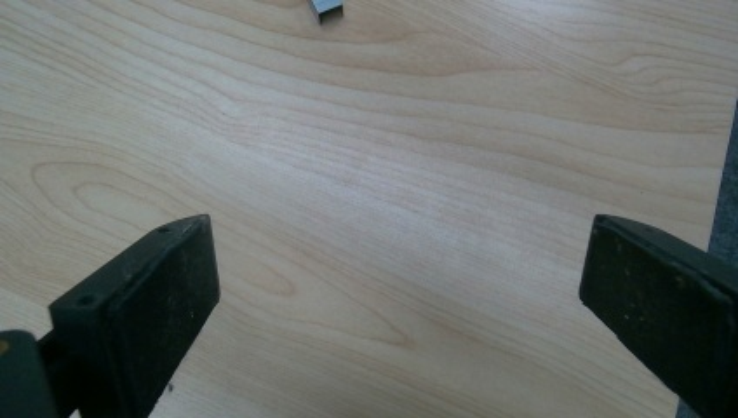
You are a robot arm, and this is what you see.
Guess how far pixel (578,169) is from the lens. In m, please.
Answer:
Roughly 0.163 m
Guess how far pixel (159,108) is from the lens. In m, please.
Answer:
Roughly 0.169 m
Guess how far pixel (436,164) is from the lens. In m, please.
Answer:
Roughly 0.163 m
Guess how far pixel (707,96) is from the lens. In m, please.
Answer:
Roughly 0.172 m
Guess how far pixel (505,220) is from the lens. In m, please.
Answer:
Roughly 0.158 m
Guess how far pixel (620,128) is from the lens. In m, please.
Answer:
Roughly 0.168 m
